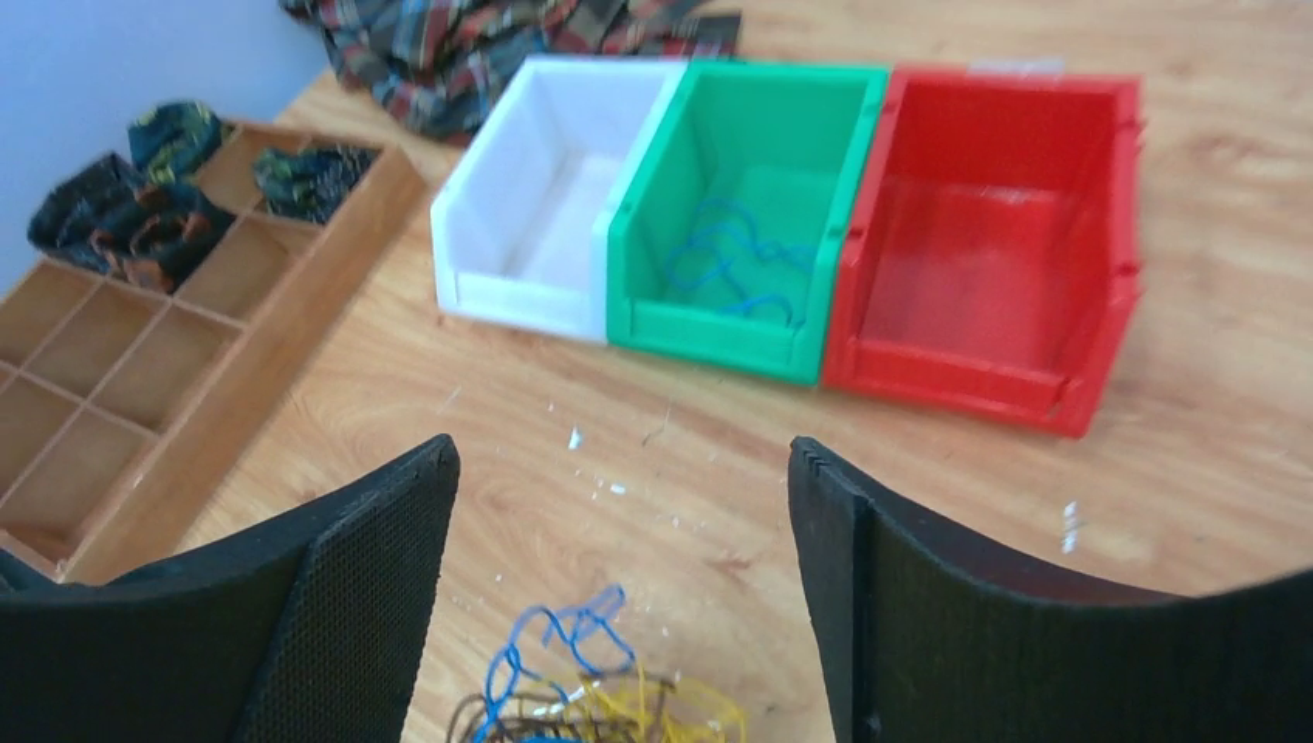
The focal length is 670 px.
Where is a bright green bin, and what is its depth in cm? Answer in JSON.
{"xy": [754, 158], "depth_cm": 44.8}
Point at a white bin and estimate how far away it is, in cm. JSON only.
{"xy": [531, 194], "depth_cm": 47.6}
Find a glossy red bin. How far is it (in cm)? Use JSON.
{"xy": [987, 290], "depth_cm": 37.3}
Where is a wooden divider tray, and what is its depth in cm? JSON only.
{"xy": [147, 375], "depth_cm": 45.6}
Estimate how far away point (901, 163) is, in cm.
40.4
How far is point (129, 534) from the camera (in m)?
0.387
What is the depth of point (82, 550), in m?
0.369
